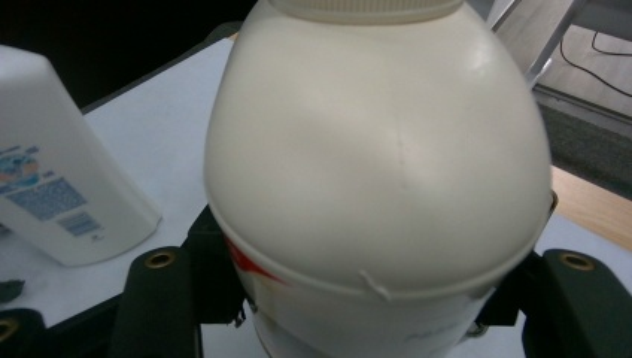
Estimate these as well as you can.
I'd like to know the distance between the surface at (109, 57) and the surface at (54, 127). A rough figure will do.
Straight-line distance, the surface at (109, 57) to the surface at (54, 127): 125 cm.
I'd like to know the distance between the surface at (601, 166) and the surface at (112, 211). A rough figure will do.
Straight-line distance, the surface at (601, 166) to the surface at (112, 211): 152 cm.
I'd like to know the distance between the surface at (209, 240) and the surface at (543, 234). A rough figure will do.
Straight-line distance, the surface at (209, 240) to the surface at (543, 234): 36 cm.
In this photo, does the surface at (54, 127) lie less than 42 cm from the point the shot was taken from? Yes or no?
Yes
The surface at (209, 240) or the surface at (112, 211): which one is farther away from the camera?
Out of the surface at (209, 240) and the surface at (112, 211), the one further from the camera is the surface at (112, 211).
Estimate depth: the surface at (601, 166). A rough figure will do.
The distance from the camera to the surface at (601, 166) comes out to 118 cm.
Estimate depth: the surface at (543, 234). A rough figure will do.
In camera coordinates, the surface at (543, 234) has a depth of 33 cm.
